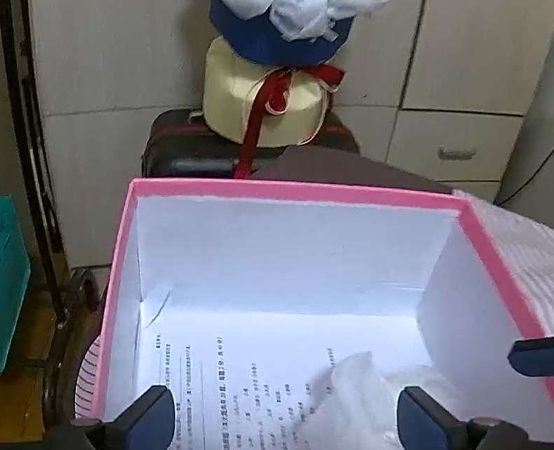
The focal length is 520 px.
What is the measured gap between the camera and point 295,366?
1.056ft

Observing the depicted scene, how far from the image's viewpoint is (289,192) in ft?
0.969

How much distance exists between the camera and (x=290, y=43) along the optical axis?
0.643 metres

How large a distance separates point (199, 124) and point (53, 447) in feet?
2.565

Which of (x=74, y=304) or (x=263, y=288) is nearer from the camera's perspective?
(x=263, y=288)

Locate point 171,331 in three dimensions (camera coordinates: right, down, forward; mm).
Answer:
(-68, 68, 330)

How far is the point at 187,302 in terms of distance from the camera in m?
0.338

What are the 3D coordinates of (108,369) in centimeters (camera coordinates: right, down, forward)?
(-6.6, 5.5, 19.1)

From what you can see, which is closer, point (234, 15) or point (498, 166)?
point (234, 15)

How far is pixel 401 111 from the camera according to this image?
3.418 ft

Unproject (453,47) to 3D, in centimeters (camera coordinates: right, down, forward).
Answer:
(34.9, -36.0, 96.6)

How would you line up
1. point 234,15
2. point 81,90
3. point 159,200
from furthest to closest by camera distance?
point 81,90 → point 234,15 → point 159,200

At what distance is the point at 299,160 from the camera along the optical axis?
0.533 meters

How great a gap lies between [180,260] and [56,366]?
68.9 centimetres

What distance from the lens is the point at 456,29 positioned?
3.091 ft

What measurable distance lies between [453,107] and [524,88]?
0.614 ft

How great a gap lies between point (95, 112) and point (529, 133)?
94.9 cm

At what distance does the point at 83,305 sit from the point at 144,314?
0.796m

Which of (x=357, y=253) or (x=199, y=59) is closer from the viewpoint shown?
(x=357, y=253)

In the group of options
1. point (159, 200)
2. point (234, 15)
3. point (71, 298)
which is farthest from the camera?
point (71, 298)

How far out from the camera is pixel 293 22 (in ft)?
1.959

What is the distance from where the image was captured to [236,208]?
29.7cm

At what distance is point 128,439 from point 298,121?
688 millimetres
